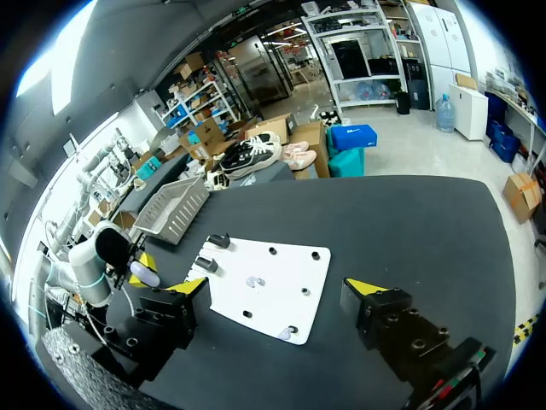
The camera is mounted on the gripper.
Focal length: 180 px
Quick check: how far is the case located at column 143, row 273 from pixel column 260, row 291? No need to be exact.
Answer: About 19 cm.
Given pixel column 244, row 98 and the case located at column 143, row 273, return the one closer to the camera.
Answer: The case located at column 143, row 273.
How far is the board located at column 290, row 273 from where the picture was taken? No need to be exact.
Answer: About 28 cm.
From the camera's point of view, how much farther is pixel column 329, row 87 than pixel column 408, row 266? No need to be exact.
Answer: About 239 cm.
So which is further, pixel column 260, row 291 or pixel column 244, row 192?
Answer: Pixel column 244, row 192.
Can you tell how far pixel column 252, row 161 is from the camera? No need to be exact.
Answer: About 78 cm.
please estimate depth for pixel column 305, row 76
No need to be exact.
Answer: About 406 cm.
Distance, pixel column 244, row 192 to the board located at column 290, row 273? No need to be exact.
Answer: About 30 cm.
